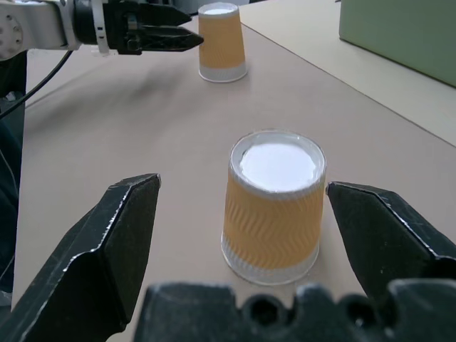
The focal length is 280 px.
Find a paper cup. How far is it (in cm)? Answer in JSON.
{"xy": [278, 167], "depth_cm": 15.6}
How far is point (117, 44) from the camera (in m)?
0.323
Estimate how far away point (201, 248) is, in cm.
20.5
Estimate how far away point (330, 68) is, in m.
0.411
